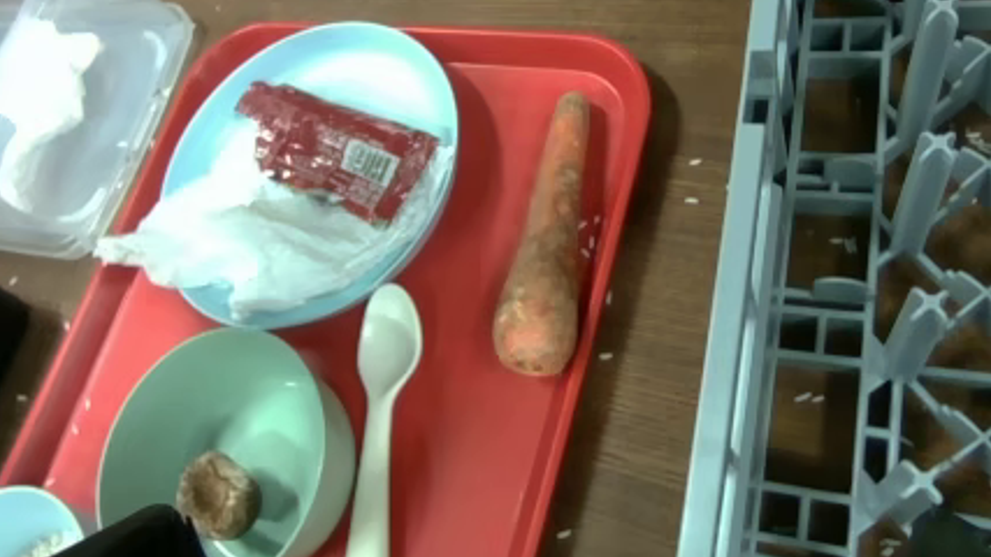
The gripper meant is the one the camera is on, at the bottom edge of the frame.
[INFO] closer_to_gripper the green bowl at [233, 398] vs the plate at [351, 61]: green bowl
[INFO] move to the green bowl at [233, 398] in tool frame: left 15.6 cm, then down 13.9 cm, then forward 23.6 cm
